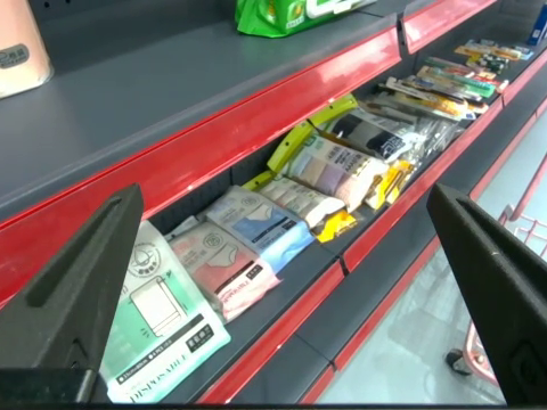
<question>how far between the surface at (365,345) and the surface at (203,247)</question>
<answer>67.3 cm.</answer>
<question>Range to the surface at (365,345)?</question>
<answer>109.4 cm.</answer>
<question>Is it more than 30 cm from the camera to the surface at (203,247)? Reply YES or NO.</question>
<answer>YES.</answer>
<question>How much farther away does the surface at (351,107) sit than the surface at (225,374)?</question>
<answer>36.9 cm.</answer>
<question>The surface at (148,360) and the surface at (351,107): distance?</question>
<answer>71.6 cm.</answer>
